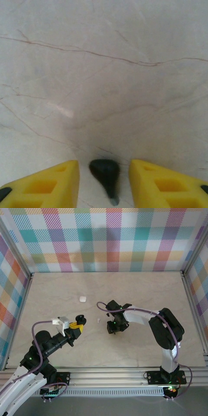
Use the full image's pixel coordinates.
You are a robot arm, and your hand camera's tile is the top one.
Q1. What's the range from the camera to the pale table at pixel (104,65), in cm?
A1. 7.7 centimeters

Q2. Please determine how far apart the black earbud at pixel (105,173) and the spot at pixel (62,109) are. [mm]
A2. 41 millimeters

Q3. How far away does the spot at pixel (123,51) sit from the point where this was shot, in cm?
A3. 7.3 centimeters

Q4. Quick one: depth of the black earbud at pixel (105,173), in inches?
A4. 3.6 inches

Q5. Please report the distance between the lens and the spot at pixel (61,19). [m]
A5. 0.074 meters

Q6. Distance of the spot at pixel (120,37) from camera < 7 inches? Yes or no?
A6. yes

